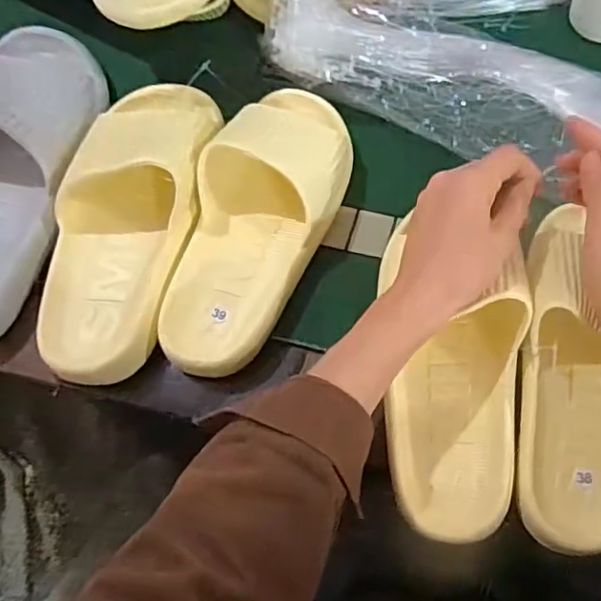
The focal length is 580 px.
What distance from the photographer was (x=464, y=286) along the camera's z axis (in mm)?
345

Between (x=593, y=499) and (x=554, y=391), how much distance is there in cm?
7.4

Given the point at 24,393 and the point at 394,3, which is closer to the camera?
the point at 394,3

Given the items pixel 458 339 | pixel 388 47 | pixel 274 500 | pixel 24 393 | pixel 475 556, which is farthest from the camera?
pixel 24 393

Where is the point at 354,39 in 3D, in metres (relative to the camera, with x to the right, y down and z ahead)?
(0.051, -0.212, 0.491)

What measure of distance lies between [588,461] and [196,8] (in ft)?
1.44

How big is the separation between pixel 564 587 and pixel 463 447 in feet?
0.55

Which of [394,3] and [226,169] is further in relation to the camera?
[394,3]

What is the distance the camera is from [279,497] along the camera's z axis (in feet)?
0.98

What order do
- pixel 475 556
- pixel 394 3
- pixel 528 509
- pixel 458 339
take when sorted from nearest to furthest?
1. pixel 528 509
2. pixel 458 339
3. pixel 475 556
4. pixel 394 3

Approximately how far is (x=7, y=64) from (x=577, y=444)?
565 mm

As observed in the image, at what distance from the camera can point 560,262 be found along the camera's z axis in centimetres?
37.2

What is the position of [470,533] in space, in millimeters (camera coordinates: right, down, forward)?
(107, 144, 336)

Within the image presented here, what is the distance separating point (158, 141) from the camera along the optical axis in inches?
18.69

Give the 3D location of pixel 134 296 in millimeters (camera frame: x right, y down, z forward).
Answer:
(-113, -1, 451)

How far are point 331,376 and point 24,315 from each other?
26.9 centimetres

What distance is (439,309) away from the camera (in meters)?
0.34

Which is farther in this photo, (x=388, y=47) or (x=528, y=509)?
(x=388, y=47)

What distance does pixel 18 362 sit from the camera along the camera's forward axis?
48.0 centimetres

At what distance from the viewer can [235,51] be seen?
22.65 inches

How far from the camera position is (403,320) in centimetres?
33.8

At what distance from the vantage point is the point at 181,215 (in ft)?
1.52

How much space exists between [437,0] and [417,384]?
380 mm
